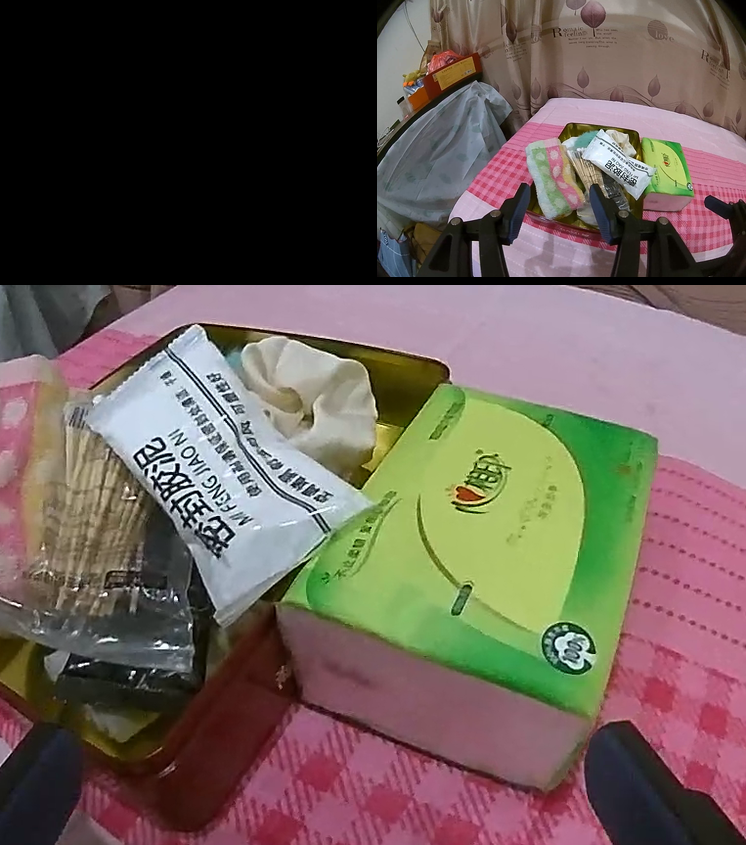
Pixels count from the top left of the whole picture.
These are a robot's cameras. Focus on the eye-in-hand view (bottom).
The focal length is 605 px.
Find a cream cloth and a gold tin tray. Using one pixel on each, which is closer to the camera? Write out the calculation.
Cream cloth: at (318, 397), depth ≈ 23.5 cm
Gold tin tray: at (182, 759), depth ≈ 15.4 cm
Comparison: 15.4 < 23.5
Closer to the camera: gold tin tray
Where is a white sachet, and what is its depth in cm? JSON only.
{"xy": [221, 466], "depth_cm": 19.2}
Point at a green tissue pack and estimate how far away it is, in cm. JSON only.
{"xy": [475, 555], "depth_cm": 16.5}
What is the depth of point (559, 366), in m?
0.36
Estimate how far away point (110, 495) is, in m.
0.20
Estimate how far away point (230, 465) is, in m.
0.19
